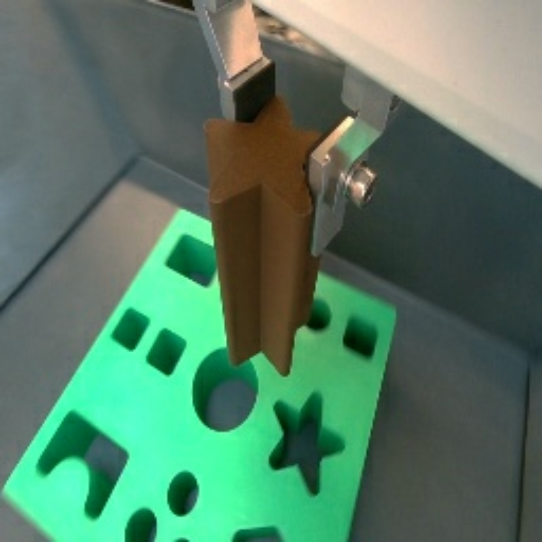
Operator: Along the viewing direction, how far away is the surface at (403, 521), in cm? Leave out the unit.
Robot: 26
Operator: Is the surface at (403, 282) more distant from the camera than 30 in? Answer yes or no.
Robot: no
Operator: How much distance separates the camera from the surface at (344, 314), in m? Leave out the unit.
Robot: 0.29
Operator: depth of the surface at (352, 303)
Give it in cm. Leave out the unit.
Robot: 29
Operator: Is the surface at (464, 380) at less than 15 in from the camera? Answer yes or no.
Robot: yes
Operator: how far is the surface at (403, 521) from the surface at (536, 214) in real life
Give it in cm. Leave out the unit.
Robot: 21
